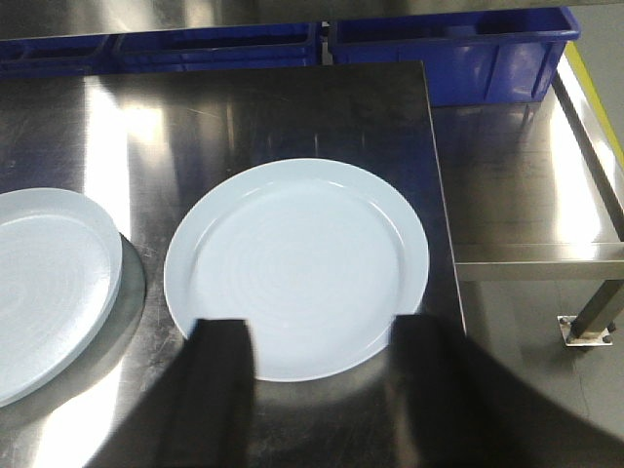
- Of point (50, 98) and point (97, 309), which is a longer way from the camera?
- Point (50, 98).
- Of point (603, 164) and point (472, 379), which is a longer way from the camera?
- Point (603, 164).
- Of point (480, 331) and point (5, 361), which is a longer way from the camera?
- Point (480, 331).
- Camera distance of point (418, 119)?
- 45.0 centimetres.
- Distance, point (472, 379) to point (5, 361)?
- 33.9 centimetres.
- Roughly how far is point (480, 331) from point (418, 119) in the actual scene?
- 85.0 centimetres.
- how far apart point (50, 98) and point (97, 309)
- 28.8 centimetres.
